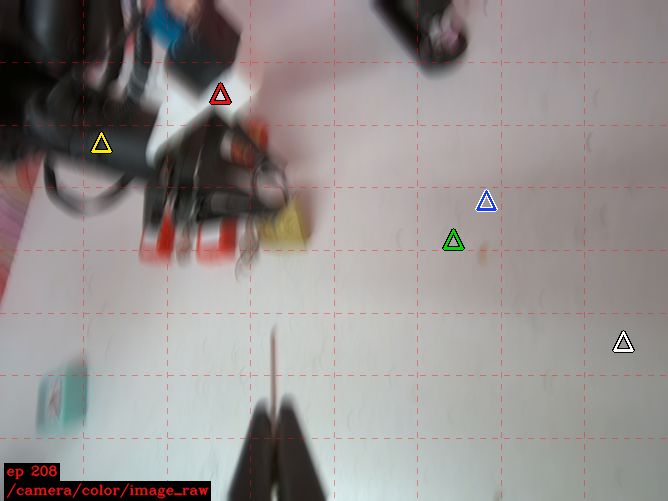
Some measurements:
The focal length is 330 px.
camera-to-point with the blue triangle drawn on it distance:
10 inches.
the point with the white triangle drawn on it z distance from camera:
9 inches.
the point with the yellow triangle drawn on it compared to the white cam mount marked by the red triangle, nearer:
The white cam mount marked by the red triangle.
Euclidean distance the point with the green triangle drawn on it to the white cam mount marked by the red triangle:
7 inches.
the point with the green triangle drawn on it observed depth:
10 inches.
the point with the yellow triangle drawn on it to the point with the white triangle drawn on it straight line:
13 inches.
